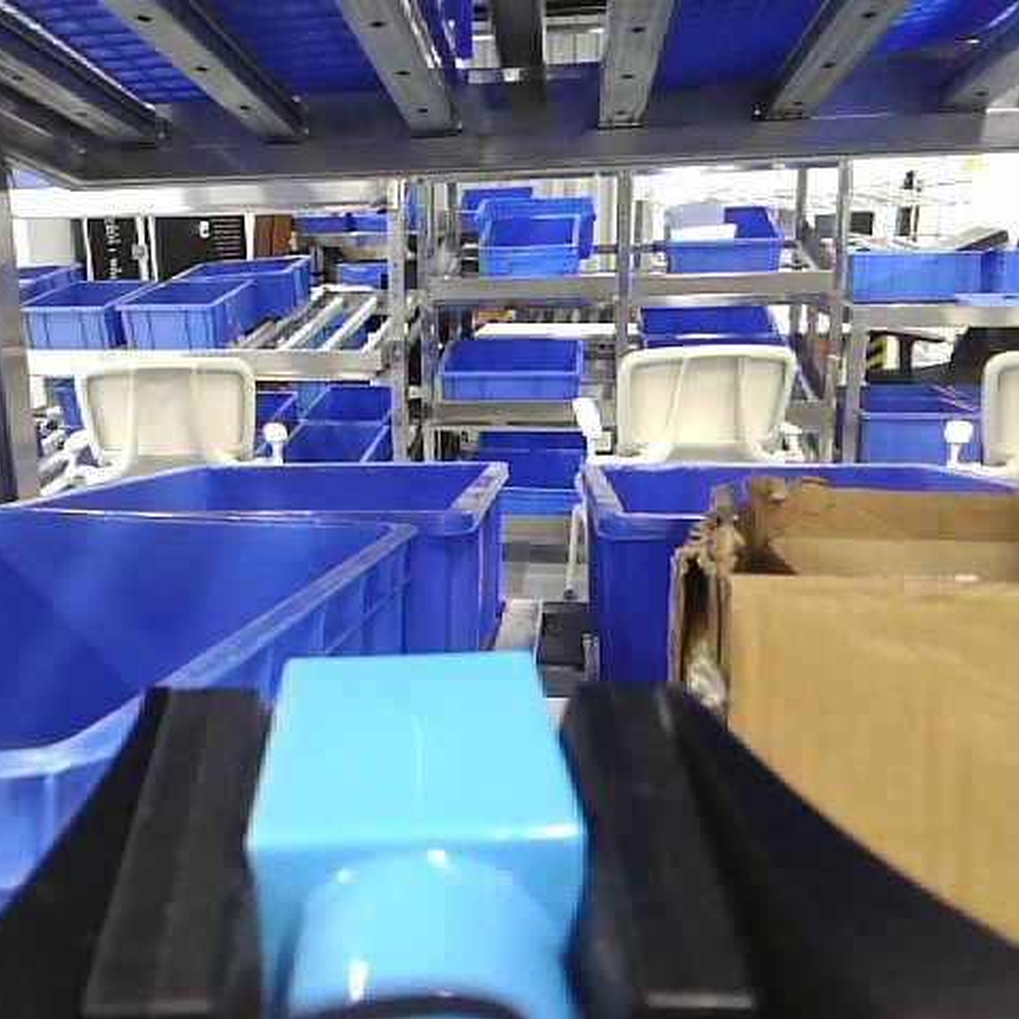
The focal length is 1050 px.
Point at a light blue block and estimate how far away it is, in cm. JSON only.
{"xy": [411, 777], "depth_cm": 9.4}
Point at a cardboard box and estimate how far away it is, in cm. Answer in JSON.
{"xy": [922, 726], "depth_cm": 31.1}
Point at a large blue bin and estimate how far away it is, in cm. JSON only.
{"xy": [9, 705], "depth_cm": 69.3}
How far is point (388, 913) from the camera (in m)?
0.082
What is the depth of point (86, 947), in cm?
7.5
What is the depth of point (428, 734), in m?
0.100
